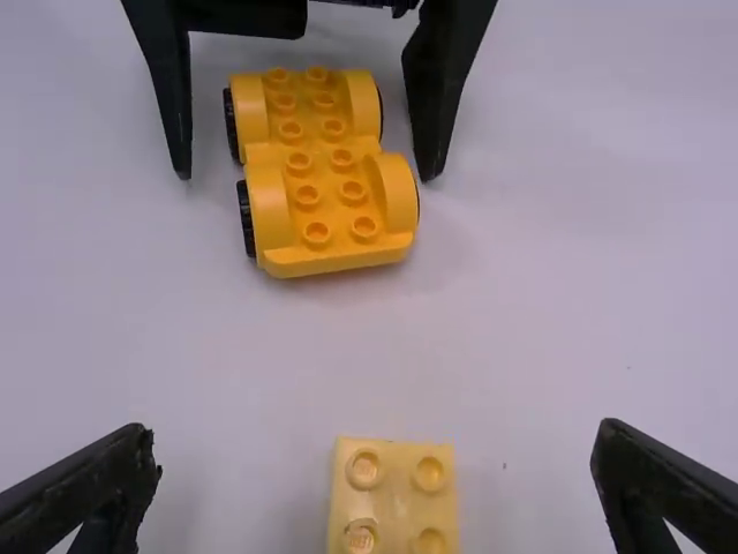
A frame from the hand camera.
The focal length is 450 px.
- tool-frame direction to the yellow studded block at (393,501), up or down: down
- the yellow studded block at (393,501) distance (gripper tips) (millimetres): 25
